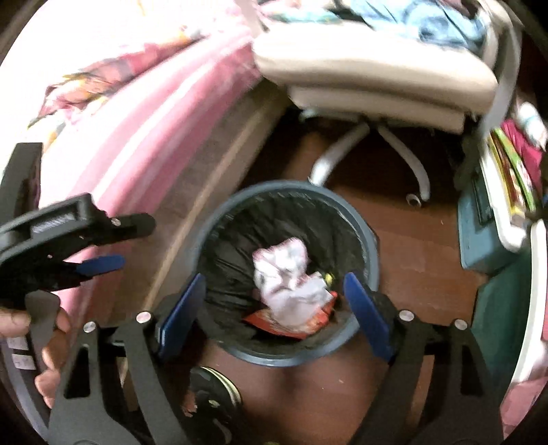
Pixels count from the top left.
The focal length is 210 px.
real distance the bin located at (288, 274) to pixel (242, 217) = 16.3cm
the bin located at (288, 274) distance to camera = 43.9cm
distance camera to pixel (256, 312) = 38.7cm
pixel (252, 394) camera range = 42.9cm
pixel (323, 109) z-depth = 36.4cm
